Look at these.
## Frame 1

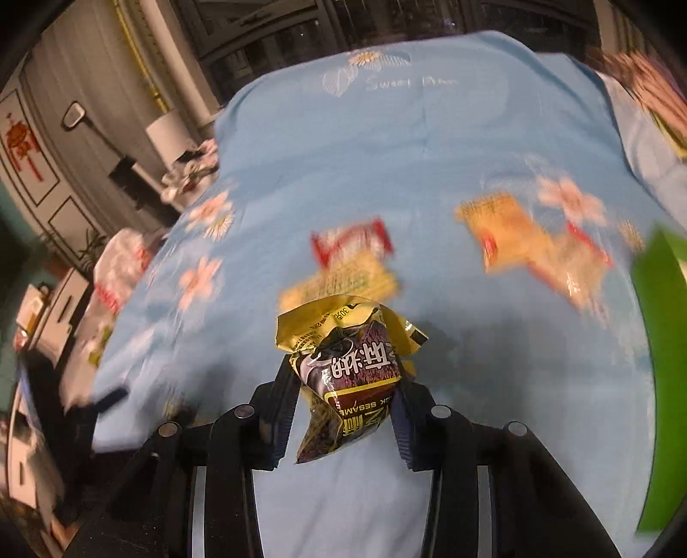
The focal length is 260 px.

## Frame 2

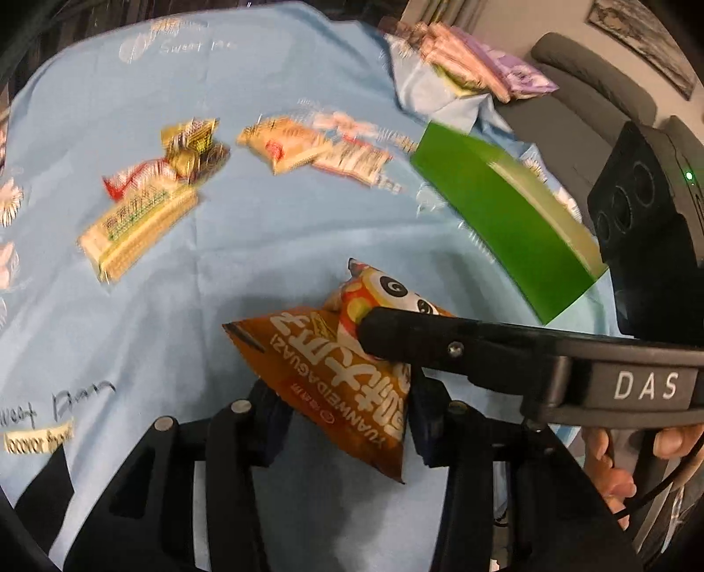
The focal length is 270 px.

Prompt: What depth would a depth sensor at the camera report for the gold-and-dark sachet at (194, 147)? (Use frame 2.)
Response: approx. 7.2 inches

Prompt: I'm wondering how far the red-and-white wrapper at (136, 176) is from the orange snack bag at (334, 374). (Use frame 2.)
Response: approx. 9.9 inches

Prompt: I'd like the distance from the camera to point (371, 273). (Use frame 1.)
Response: approx. 9.2 inches

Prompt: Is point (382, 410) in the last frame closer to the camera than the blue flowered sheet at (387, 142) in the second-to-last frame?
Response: yes

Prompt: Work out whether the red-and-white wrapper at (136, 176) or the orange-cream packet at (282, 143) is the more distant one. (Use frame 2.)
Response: the orange-cream packet

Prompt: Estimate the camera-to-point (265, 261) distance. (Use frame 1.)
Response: approx. 12.1 inches

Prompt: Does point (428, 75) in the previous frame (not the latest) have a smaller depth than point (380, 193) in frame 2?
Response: no

